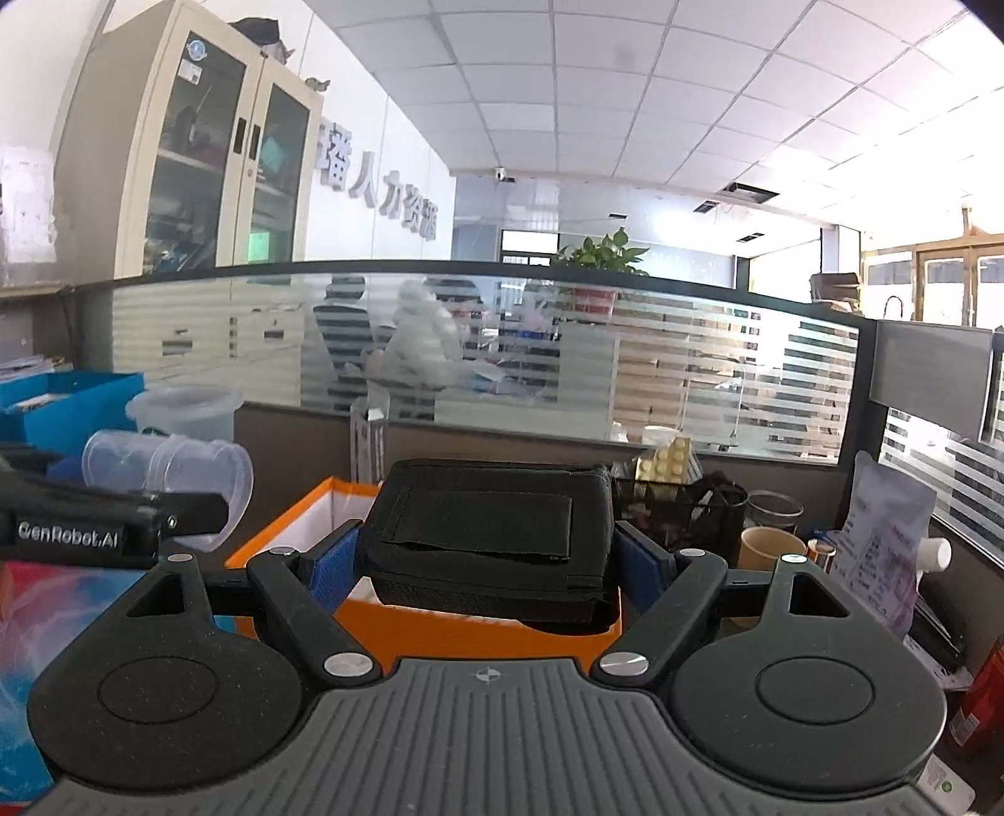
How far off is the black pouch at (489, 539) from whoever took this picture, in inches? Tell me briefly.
Somewhere near 4.8 inches.
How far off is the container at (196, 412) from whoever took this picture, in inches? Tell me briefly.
Somewhere near 18.3 inches.
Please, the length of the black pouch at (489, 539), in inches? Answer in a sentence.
I'd guess 2.7 inches.
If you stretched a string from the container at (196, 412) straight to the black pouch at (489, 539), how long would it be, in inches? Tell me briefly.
Somewhere around 18.8 inches.
